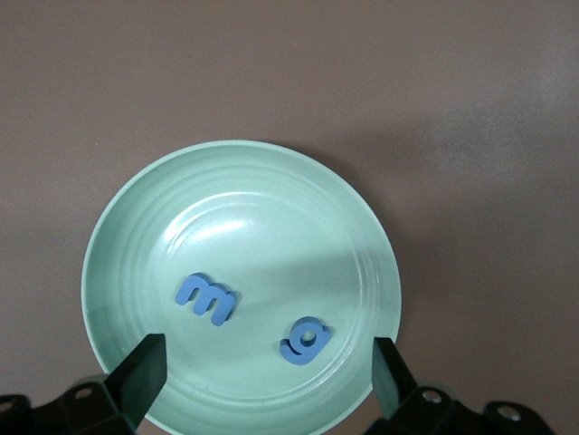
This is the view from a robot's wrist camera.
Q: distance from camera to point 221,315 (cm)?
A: 23.5 cm.
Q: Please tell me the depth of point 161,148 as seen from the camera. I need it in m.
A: 0.234 m.
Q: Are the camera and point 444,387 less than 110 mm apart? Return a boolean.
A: False
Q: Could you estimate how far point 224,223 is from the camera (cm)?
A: 23.4 cm.
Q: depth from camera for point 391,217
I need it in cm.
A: 23.3 cm.
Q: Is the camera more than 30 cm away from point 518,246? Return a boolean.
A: False
